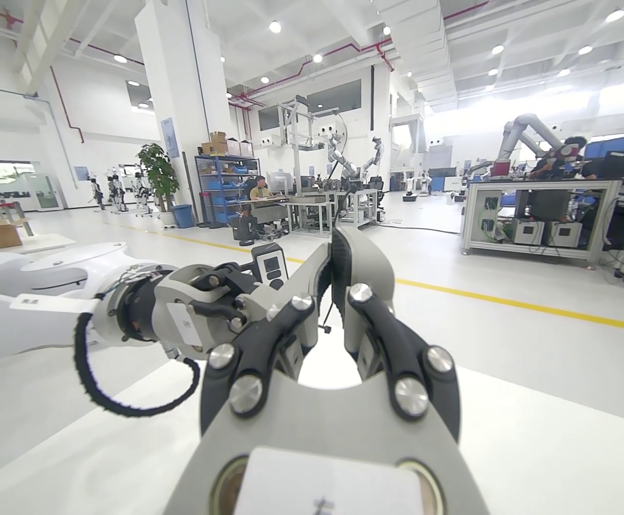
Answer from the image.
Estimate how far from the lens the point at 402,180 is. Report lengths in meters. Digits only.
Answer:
6.667
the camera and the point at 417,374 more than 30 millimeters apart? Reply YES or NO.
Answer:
YES
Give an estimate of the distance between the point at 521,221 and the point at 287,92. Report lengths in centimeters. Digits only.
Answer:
704.4
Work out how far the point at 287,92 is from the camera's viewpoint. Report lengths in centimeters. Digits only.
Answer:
672.7
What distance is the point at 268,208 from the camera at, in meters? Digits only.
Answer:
3.963
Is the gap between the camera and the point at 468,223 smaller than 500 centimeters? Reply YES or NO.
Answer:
YES
